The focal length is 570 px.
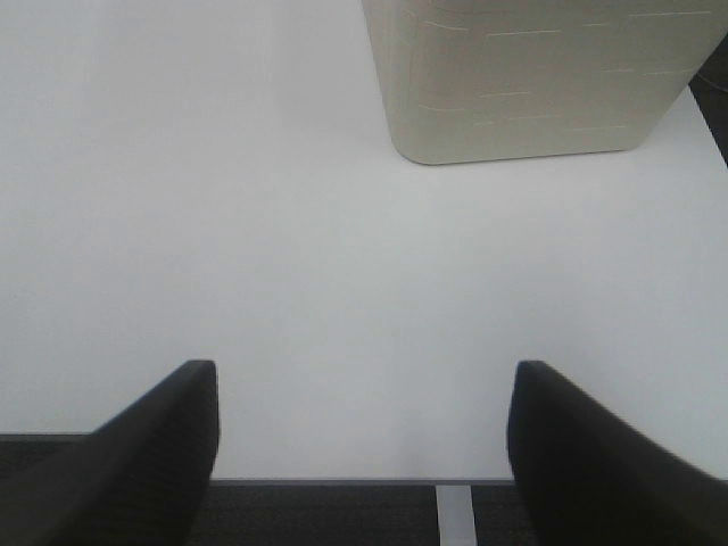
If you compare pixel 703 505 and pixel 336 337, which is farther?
pixel 336 337

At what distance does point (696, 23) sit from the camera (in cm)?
33.1

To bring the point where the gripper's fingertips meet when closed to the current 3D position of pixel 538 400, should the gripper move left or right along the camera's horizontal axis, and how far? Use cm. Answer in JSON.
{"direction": "right", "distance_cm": 3.2}

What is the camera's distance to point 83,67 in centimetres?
51.4

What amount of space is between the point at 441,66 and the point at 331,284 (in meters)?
0.157

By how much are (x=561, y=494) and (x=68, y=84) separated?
0.530 m

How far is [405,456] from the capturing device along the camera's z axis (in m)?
0.316

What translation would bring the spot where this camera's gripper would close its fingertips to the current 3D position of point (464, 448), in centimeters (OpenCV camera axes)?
(5.6, 7.8, 19.9)

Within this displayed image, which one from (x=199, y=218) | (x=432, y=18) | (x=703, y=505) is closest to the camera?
(x=703, y=505)

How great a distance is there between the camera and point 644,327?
0.370 metres

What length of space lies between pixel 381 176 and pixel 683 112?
27.2 cm

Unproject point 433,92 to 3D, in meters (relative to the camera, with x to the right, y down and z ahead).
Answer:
(0.045, -0.104, 0.368)

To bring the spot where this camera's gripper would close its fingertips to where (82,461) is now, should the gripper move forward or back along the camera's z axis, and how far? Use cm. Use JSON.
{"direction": "back", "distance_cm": 4.2}

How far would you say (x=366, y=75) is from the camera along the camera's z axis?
51.5 cm

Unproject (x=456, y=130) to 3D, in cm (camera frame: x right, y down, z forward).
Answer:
(6.5, -8.7, 40.3)

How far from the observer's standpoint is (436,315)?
373 mm

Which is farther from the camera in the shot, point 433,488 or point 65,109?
point 65,109

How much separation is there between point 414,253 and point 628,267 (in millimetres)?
148

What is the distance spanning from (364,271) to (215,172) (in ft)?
0.486

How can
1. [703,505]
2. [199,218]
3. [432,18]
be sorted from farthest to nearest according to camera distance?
[199,218]
[432,18]
[703,505]

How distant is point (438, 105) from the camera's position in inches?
14.89

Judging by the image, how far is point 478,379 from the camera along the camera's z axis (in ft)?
1.134

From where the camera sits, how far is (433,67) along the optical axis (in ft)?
1.138

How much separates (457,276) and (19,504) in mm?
341

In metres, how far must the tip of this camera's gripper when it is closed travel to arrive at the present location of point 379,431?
0.216

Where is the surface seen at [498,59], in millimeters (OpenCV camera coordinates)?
(81, -117, 344)

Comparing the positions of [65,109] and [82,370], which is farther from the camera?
[65,109]
